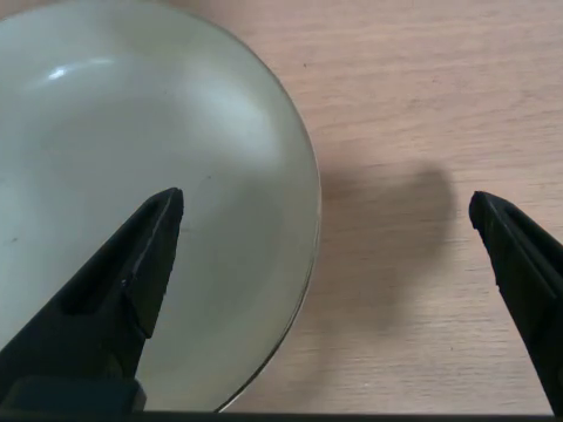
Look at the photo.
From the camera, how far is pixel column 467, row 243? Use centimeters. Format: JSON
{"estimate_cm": 13.3}
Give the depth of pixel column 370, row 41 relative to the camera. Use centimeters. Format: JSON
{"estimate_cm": 14.7}
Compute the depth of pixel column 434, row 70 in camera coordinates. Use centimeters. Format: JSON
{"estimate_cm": 14.4}
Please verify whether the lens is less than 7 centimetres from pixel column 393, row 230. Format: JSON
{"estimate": false}
